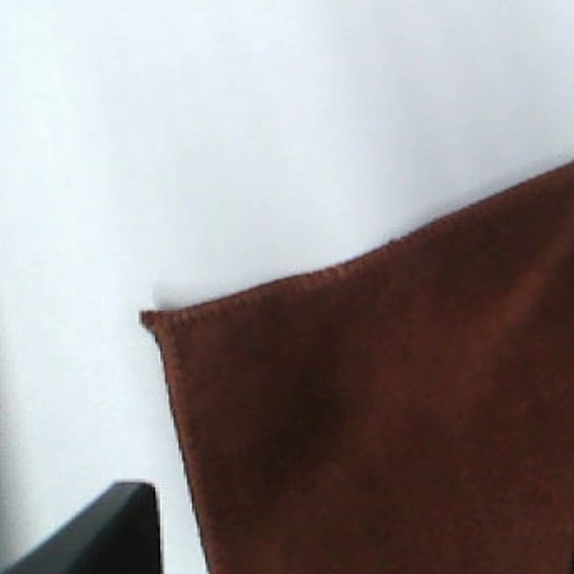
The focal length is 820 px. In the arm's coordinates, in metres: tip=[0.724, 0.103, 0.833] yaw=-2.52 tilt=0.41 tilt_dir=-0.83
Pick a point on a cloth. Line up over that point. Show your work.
Cloth: pixel (536, 459)
Spot straight below the gripper: (376, 457)
Offset right in the picture ≈ 0.043 m
Offset up in the picture ≈ 0.000 m
Picture right, in the arm's axes = (cos(yaw), sin(yaw)) = (cos(-2.52), sin(-2.52)) = (-0.813, -0.582)
Picture up, in the arm's axes = (-sin(yaw), cos(yaw)) = (0.582, -0.813)
Move = offset right × picture right + offset up × picture up = 0.043 × (-0.813, -0.582) + 0.000 × (0.582, -0.813) = (-0.035, -0.025) m
Goal = tip + move = (0.724, 0.103) + (-0.035, -0.025) = (0.689, 0.078) m
Length of the move = √((-0.035)² + (-0.025)²) = 0.043 m
Lined up already (within 0.02 m)? 0.043 ≥ 0.02, so no
